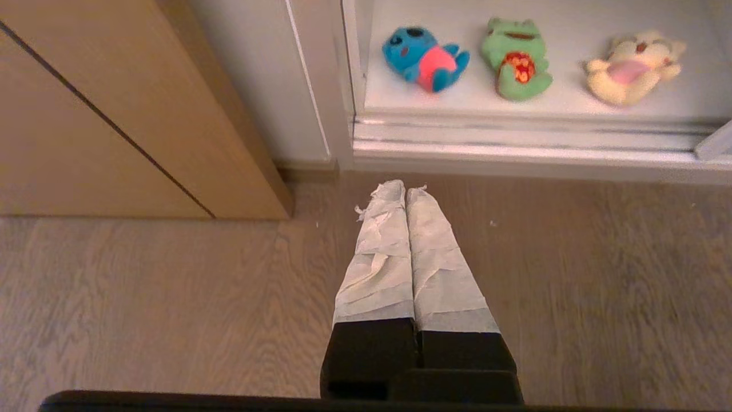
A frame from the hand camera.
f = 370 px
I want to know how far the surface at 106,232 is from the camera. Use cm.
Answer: 80.6 centimeters.
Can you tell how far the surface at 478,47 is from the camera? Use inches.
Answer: Depth: 33.7 inches.
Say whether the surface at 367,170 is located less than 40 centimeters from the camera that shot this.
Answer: No
